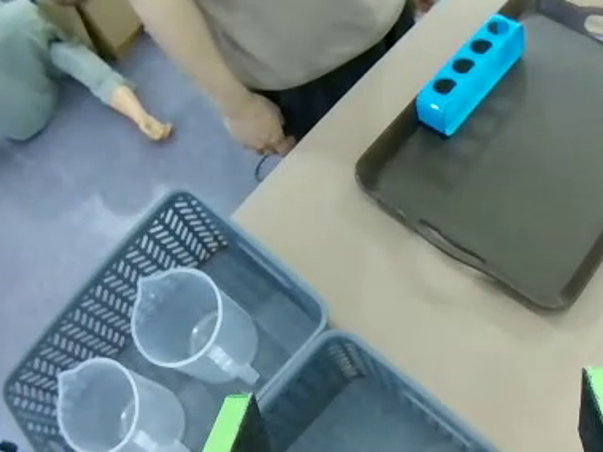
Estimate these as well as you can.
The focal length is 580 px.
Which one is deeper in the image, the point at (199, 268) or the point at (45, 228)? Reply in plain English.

The point at (45, 228) is further away.

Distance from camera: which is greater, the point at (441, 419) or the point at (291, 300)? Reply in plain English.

The point at (291, 300) sits farther back.

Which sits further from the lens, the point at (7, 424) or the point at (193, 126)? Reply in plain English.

The point at (193, 126) is further away.

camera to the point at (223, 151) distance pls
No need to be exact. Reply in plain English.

I'd say 2.0 metres.

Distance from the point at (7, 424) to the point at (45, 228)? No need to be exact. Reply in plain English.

Roughly 0.7 metres.

